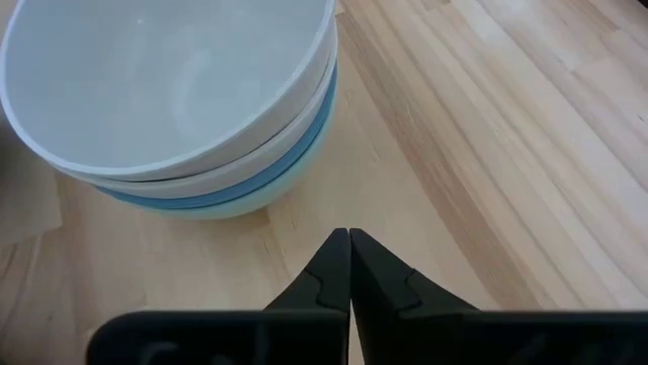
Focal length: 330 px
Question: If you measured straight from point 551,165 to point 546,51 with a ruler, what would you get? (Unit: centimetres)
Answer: 11.4 cm.

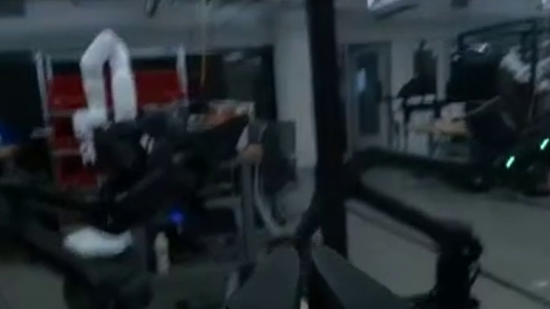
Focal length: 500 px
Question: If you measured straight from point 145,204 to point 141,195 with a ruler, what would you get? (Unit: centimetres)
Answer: 1.5 cm.

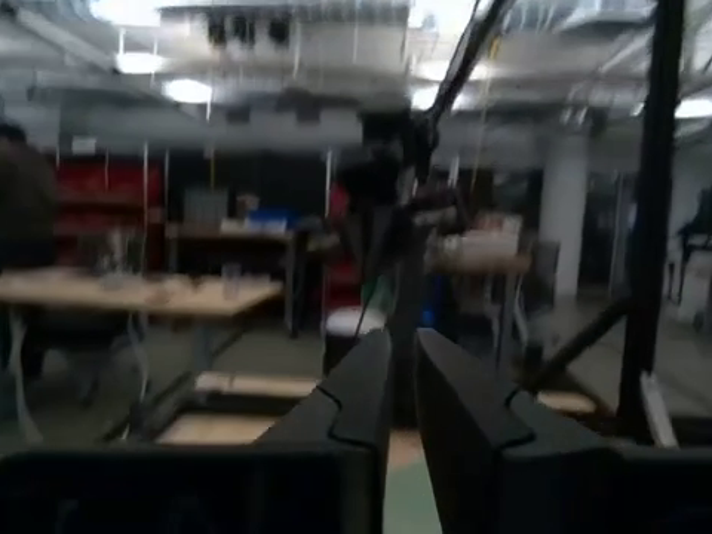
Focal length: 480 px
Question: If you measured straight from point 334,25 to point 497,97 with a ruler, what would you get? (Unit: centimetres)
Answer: 179.4 cm.

